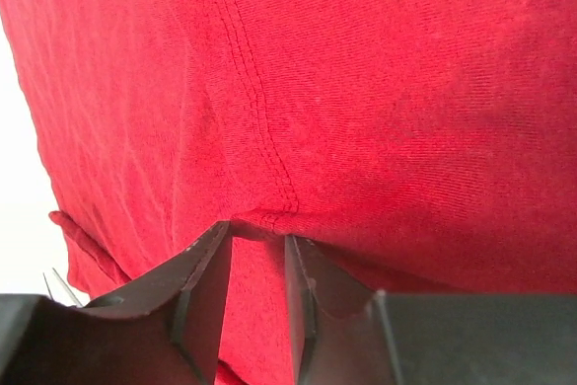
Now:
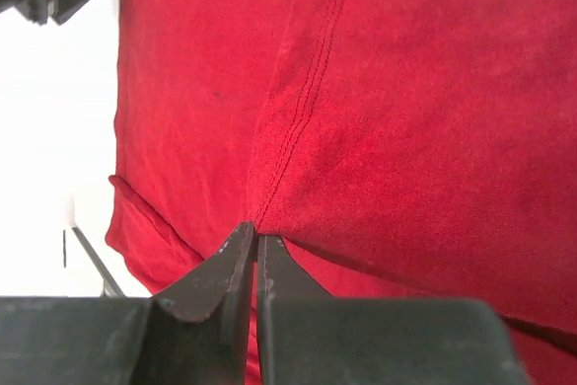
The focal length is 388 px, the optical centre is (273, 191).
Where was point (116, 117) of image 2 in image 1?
[39, 146]
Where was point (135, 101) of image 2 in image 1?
[46, 123]
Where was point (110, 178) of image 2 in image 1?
[51, 215]
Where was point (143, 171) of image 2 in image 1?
[76, 201]
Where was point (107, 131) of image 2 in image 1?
[38, 163]
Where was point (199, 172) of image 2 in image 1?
[119, 194]
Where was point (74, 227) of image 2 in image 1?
[51, 269]
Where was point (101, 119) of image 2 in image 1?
[30, 151]
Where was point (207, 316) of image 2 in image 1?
on the gripper
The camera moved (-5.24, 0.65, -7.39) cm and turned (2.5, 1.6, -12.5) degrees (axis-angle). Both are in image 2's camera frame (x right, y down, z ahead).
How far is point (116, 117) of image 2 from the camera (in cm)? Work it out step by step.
In image 1: (39, 146)
Lens distortion: small
Corrected for the turn = (39, 146) rotated by (-2.5, -1.6, 12.5) degrees = (39, 111)
Disparity in x = 39 − 116 = -77 px
Pixels from centre = 39 − 273 = -234 px
Depth = (focal length × move right − pixels from centre × move ahead) / disparity = (388 × (-5.24) − (-234) × (-7.39)) / (-77) = (-2033.12 − 1729.26) / (-77) = -3762.38 / (-77) = 48.9 cm
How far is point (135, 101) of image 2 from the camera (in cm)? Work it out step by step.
In image 1: (46, 123)
Lens distortion: small
Corrected for the turn = (46, 123) rotated by (-2.5, -1.6, 12.5) degrees = (52, 90)
Disparity in x = 52 − 135 = -83 px
Pixels from centre = 52 − 273 = -221 px
Depth = (focal length × move right − pixels from centre × move ahead) / disparity = (388 × (-5.24) − (-221) × (-7.39)) / (-83) = (-2033.12 − 1633.19) / (-83) = -3666.31 / (-83) = 44.2 cm
